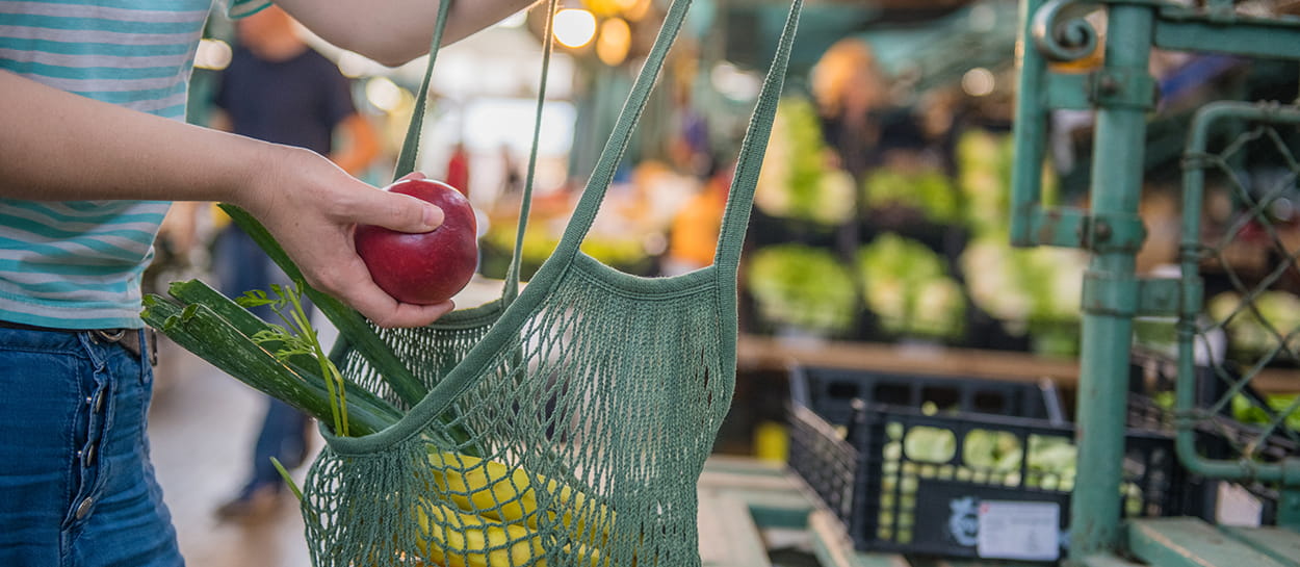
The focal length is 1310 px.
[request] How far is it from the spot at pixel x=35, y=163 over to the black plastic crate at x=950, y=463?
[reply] The distance separating the spot at pixel x=35, y=163 and the black plastic crate at x=950, y=463 is roughly 4.6 feet.
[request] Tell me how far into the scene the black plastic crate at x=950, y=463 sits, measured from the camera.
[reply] The distance between the lens and the black plastic crate at x=950, y=463 is 6.8 feet.
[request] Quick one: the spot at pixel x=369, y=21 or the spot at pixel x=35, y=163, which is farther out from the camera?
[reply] Of the spot at pixel x=35, y=163 and the spot at pixel x=369, y=21, the more remote from the camera is the spot at pixel x=369, y=21.
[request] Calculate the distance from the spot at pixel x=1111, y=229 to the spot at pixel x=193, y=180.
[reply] The distance from the spot at pixel x=1111, y=229 to the spot at pixel x=193, y=180 is 4.3 feet.
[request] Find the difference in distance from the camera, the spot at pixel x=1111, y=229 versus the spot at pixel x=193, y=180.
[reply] Taking the spot at pixel x=193, y=180 as the reference, the spot at pixel x=1111, y=229 is farther away by 1.7 feet.
